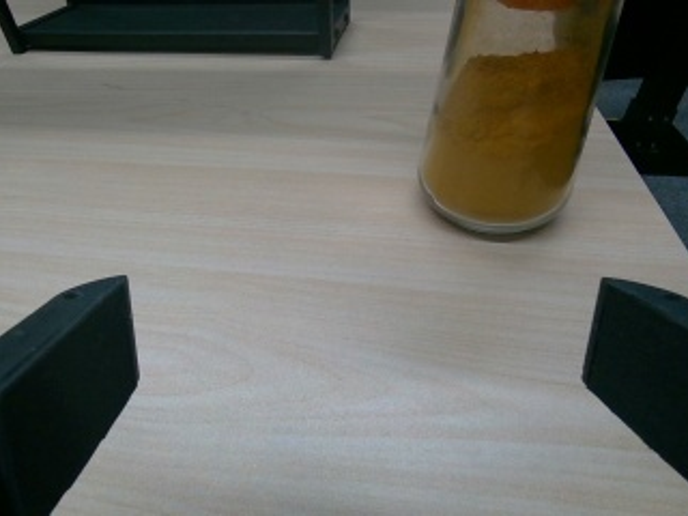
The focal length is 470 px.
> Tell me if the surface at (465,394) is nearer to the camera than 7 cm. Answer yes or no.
No.
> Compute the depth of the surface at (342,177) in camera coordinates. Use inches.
Around 8.8 in.
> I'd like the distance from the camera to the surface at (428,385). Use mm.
Around 138 mm.
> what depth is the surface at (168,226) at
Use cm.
Around 19.5 cm.
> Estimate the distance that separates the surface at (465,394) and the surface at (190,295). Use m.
Around 0.098 m.
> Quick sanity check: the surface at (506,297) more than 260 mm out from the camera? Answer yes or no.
No.
